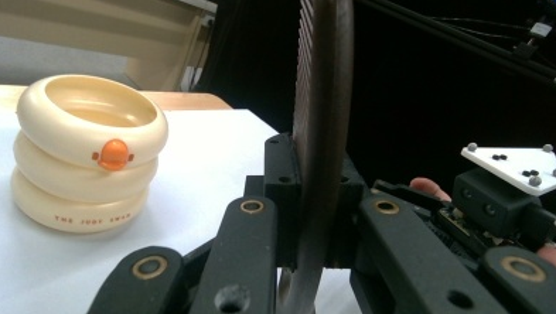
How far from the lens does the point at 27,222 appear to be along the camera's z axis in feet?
0.752

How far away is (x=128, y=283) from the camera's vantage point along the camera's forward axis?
54 millimetres

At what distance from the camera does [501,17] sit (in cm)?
94.7

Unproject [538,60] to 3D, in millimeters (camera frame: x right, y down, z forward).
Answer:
(759, -283, 912)

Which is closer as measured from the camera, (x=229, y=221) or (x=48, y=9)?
(x=229, y=221)

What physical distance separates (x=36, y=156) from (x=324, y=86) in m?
0.225

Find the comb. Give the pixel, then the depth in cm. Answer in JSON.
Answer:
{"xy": [321, 128], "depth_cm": 7.1}

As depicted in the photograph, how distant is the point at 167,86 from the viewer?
1.868 m

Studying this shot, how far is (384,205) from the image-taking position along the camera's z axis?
3.14 inches

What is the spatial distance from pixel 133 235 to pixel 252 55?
1307mm

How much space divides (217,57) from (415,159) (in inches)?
38.95

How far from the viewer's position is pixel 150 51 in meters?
1.639

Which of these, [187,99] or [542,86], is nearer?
[187,99]

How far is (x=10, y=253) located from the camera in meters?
0.206

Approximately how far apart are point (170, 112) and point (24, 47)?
195.4 cm

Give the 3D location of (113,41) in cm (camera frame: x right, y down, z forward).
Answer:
(-81.0, -56.9, 147.9)

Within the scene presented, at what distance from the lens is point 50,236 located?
22.8cm

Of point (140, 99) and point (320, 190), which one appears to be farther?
point (140, 99)
